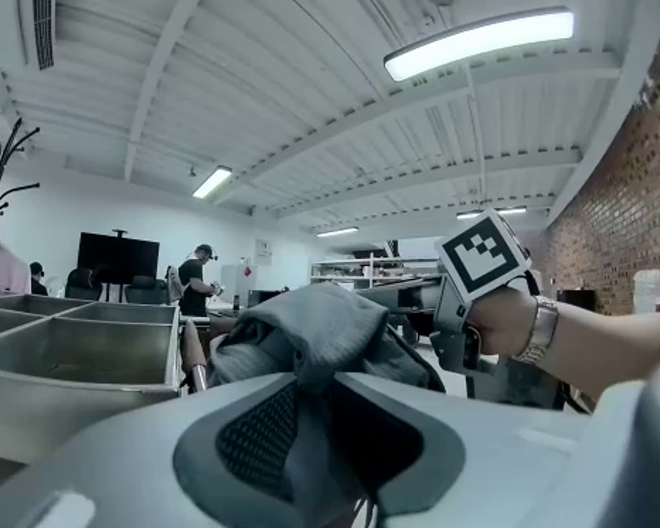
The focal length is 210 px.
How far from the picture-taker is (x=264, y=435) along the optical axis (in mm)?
67

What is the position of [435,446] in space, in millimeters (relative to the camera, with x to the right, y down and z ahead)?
(29, 48, 44)

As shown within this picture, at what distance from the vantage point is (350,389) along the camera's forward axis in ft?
0.260

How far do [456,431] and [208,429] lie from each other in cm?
7.3

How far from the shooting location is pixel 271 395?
0.240 ft

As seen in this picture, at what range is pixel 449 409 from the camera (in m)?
0.059

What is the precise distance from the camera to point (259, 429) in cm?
6.5

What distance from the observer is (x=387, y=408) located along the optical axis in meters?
0.063

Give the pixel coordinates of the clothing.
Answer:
(306, 341)

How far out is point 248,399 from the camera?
6.6cm

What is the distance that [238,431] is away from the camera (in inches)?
2.16

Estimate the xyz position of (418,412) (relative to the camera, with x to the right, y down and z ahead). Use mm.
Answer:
(30, 48, 59)
